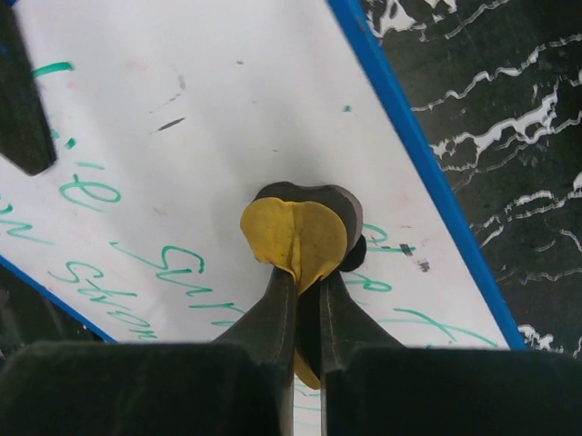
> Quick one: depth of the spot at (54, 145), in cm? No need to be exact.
About 15 cm.
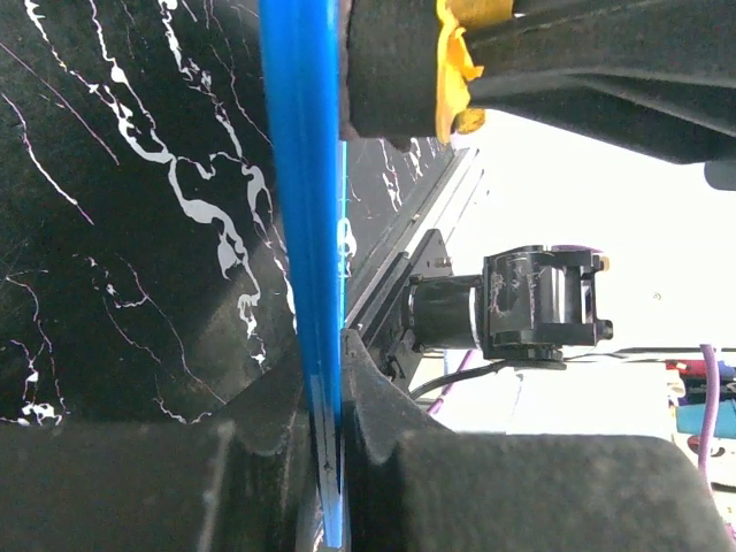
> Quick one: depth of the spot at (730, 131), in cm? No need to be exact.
About 9 cm.
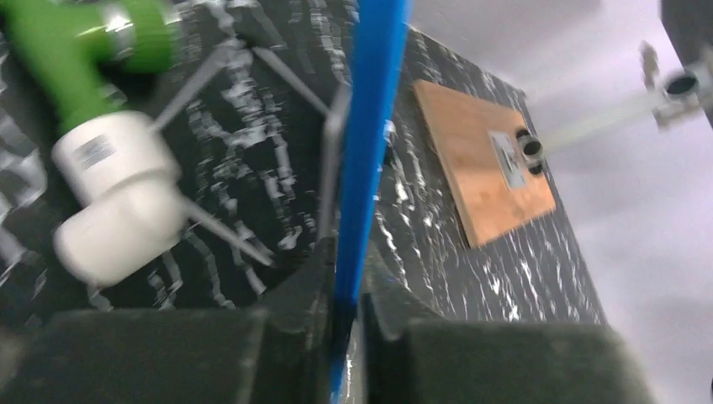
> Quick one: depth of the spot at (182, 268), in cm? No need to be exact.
About 19 cm.
